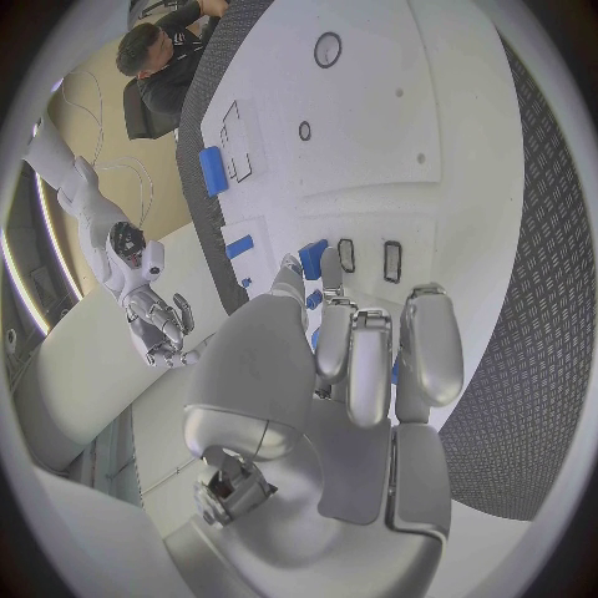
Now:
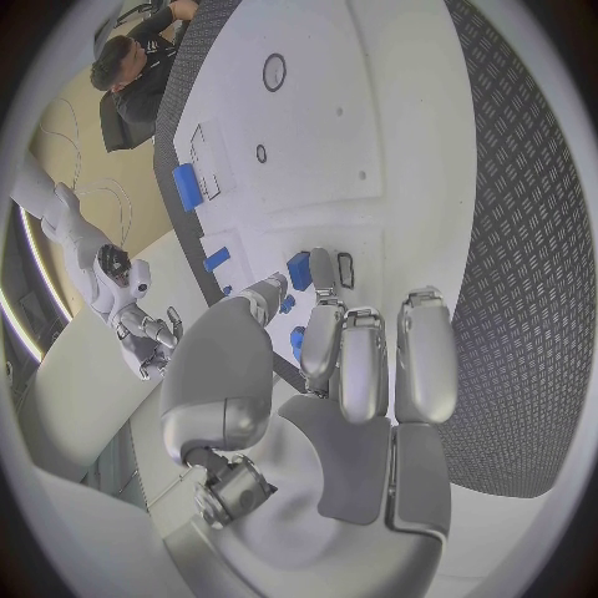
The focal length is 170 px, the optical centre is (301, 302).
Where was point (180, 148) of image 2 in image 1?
[207, 132]
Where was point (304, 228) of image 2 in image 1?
[347, 213]
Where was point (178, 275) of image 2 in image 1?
[192, 269]
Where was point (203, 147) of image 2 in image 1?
[237, 126]
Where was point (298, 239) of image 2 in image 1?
[336, 227]
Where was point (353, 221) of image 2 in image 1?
[403, 208]
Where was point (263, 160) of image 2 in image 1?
[306, 137]
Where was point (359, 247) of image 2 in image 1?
[411, 235]
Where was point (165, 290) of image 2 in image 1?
[178, 283]
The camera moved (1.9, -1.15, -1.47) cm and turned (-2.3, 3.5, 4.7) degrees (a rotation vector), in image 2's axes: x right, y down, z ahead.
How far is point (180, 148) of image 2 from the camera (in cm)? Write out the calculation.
In image 1: (207, 132)
Lens distortion: too large to triangulate
Depth by eye ≈ 19.8 cm
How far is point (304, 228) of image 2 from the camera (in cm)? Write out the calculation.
In image 1: (347, 213)
Lens distortion: too large to triangulate
Depth by eye ≈ 12.6 cm
